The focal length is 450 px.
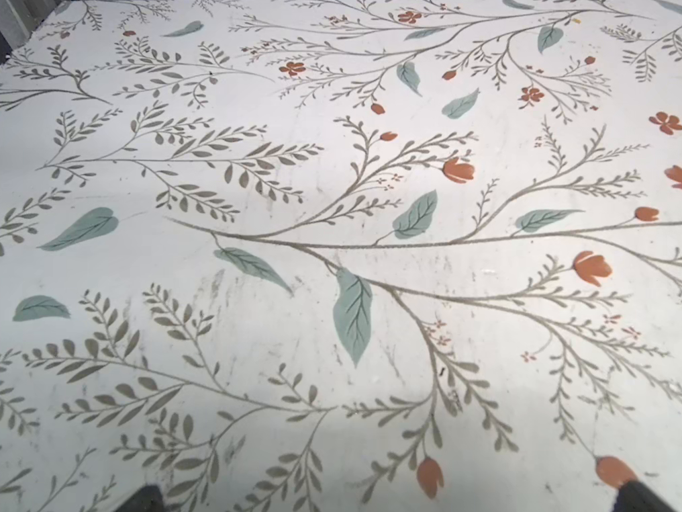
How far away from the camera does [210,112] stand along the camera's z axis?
26.1cm

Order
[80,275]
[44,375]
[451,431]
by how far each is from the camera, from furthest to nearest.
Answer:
[80,275], [44,375], [451,431]

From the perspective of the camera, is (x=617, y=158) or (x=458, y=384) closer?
(x=458, y=384)

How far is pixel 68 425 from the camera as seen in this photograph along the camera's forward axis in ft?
0.536

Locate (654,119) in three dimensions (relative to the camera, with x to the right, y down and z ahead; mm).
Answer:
(167, -67, 223)

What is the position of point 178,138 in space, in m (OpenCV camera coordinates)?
(-0.084, -0.059, 0.250)

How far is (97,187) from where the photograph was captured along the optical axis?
233mm

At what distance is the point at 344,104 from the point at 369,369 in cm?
15.0

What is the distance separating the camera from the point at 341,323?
0.173 m

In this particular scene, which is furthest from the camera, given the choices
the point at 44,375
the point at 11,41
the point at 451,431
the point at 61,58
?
the point at 11,41

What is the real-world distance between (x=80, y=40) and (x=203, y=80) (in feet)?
0.343

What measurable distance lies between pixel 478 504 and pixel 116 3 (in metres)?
0.384

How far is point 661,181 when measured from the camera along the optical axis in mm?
197

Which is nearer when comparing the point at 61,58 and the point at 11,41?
the point at 61,58

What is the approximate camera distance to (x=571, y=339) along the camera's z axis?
0.518ft

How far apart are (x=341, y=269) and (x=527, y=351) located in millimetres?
78

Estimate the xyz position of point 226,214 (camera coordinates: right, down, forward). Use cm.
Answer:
(-5.1, -1.8, 21.4)

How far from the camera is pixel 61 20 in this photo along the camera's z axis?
0.341 metres

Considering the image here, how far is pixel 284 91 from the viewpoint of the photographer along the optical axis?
267 millimetres

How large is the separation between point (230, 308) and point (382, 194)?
8.3 cm

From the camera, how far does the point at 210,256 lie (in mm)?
200

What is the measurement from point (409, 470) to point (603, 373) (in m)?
0.075

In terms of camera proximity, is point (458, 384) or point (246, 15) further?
point (246, 15)
